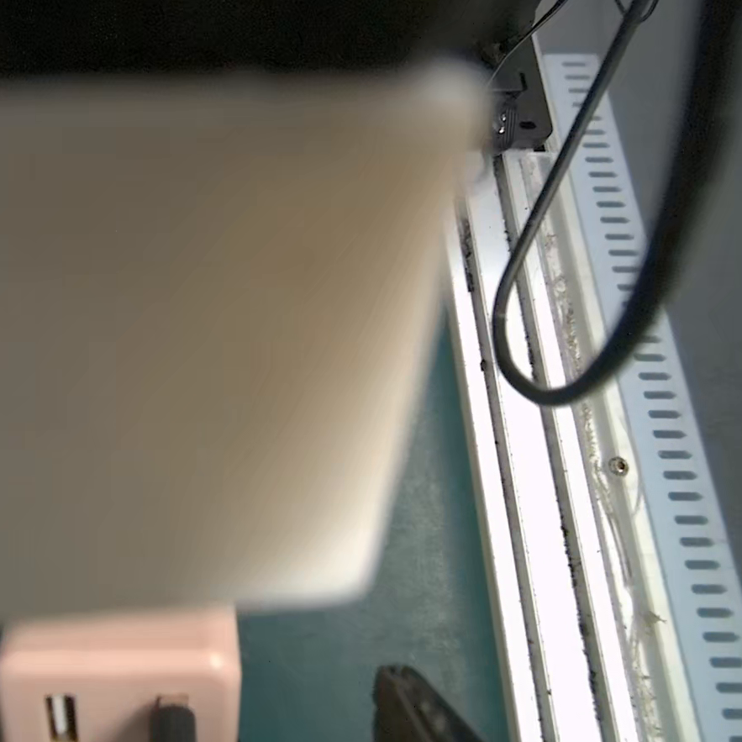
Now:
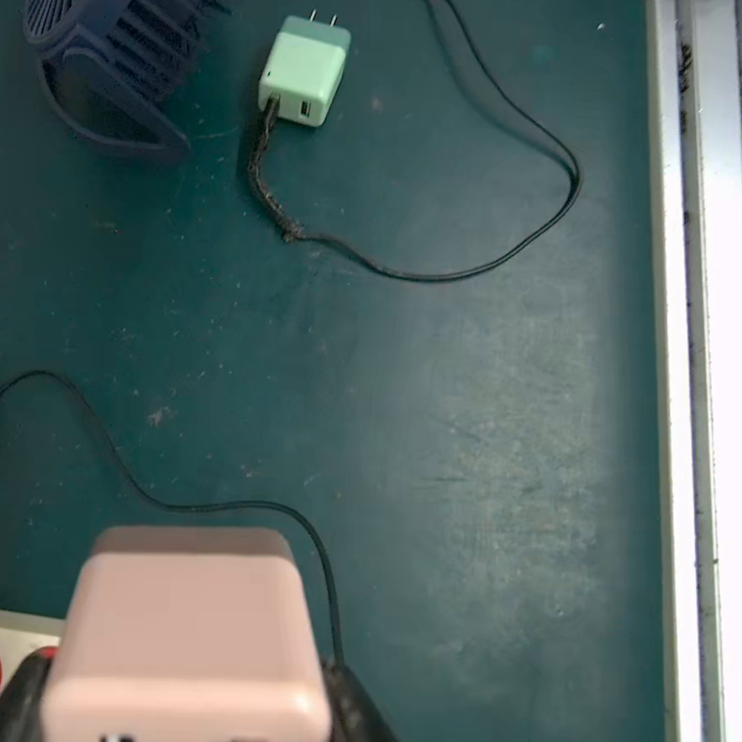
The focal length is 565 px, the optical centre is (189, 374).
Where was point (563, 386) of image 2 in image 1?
[398, 531]
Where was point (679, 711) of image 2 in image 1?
out of view
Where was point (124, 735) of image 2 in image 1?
moved
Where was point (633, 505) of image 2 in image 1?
[472, 643]
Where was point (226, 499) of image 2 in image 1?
hidden
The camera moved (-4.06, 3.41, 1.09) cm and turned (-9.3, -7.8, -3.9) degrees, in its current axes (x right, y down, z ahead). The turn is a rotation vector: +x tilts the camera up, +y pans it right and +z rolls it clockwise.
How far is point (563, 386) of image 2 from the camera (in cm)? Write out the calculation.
Match in image 1: (398, 531)
Lens distortion: small, but non-square pixels can throw off triangulation
Depth ≈ 29.4 cm
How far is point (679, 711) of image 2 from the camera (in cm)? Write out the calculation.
Match in image 1: out of view, so can't triangulate
Depth ≈ 26.5 cm
